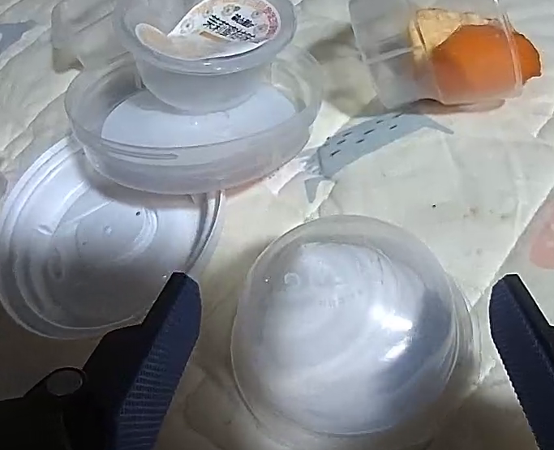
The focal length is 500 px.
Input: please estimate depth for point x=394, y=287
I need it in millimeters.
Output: Roughly 146 millimeters.
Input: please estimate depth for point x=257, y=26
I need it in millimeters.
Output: Roughly 179 millimeters.
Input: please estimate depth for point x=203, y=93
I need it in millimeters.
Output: Roughly 173 millimeters.
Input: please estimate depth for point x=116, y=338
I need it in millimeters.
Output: Roughly 94 millimeters.
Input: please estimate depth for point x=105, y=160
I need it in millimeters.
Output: Roughly 164 millimeters.
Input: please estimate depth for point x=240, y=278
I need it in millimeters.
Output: Roughly 163 millimeters.
